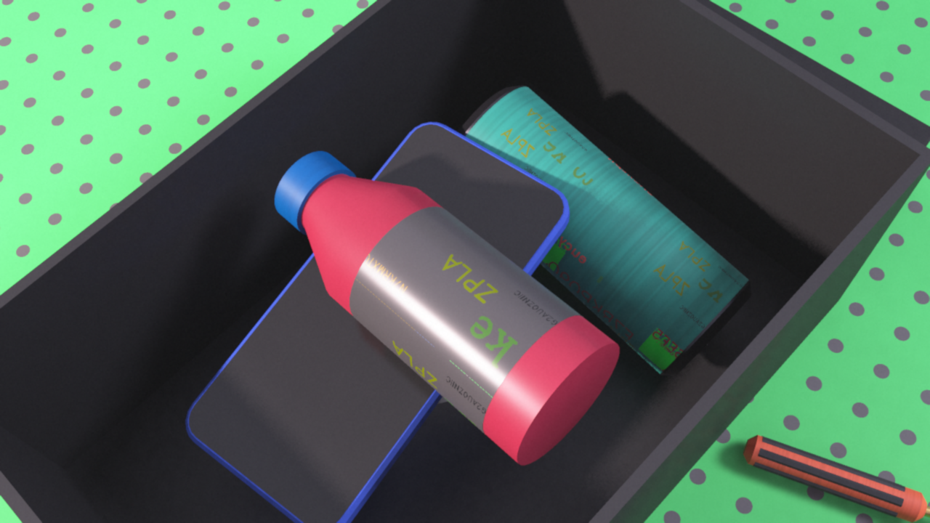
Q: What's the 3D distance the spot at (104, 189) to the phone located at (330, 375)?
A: 20.0 cm
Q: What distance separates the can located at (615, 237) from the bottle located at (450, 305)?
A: 10.1 cm
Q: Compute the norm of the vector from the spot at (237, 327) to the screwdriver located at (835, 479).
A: 26.9 cm
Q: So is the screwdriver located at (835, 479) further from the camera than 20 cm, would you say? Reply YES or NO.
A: YES
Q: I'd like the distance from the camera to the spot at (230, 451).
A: 36.4 cm
